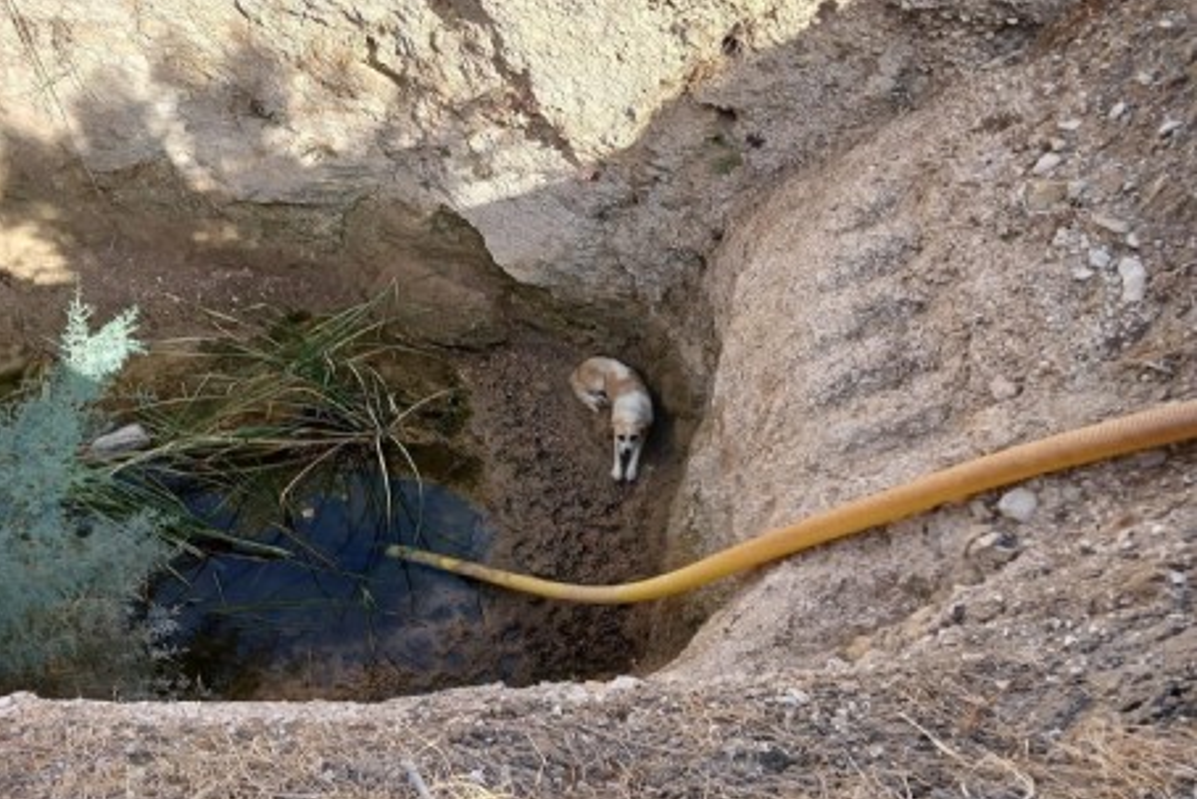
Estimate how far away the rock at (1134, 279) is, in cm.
253.9
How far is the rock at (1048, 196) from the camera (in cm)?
275.4
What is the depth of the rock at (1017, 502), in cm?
239.1
